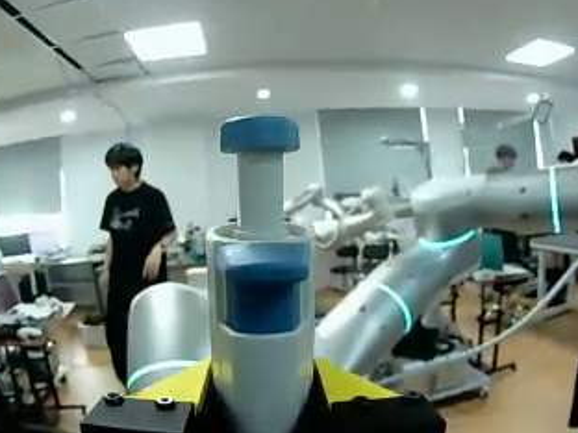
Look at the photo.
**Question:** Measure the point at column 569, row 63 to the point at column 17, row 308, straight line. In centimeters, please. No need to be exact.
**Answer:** Straight line: 586cm.

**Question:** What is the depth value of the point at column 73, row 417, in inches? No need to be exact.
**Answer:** Roughly 79in.

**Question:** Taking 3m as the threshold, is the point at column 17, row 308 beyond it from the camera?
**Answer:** no

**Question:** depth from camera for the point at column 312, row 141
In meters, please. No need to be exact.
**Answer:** Around 5.45m.

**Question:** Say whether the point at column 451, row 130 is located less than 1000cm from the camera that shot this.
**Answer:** yes

